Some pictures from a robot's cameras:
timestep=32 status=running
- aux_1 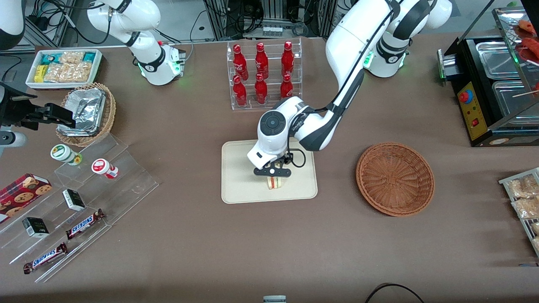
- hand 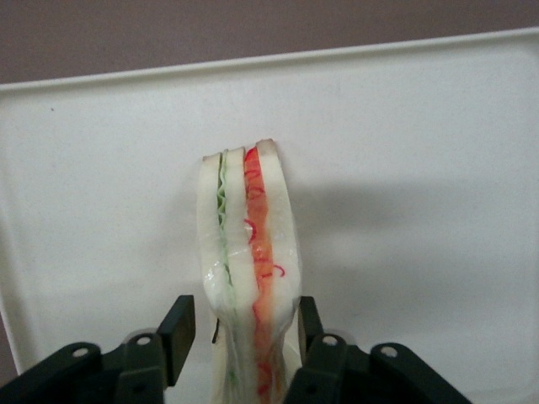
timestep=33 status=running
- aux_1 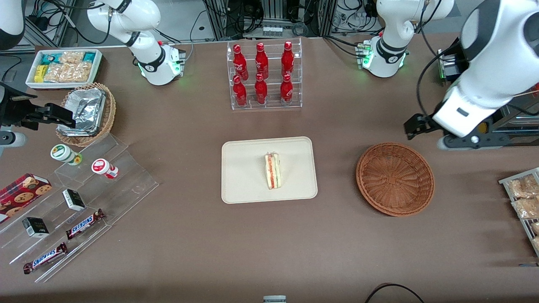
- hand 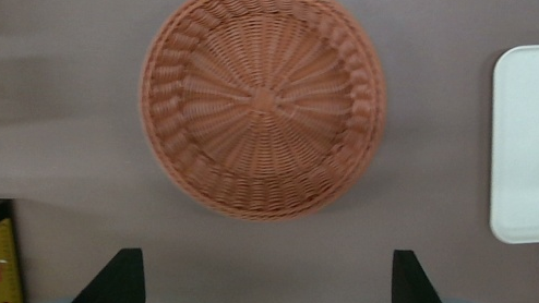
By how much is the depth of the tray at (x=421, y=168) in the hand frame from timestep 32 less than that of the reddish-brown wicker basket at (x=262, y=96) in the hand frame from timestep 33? 33.0 cm
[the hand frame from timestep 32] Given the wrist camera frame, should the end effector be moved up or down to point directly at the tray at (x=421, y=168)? up
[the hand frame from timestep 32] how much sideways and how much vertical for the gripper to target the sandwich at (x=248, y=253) 0.1 cm to the right and 3.1 cm up
